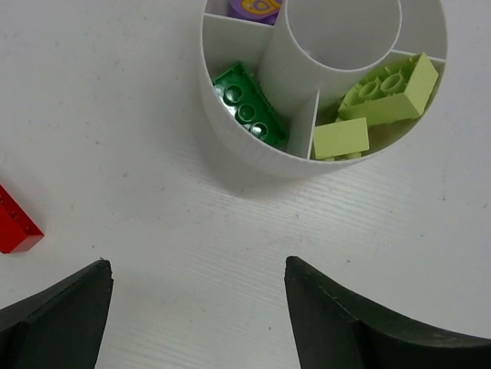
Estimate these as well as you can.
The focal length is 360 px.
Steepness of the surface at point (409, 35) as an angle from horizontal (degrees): 72 deg
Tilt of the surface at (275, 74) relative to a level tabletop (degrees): 89 deg
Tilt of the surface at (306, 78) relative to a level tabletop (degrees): 88 deg
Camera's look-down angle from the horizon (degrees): 80 deg
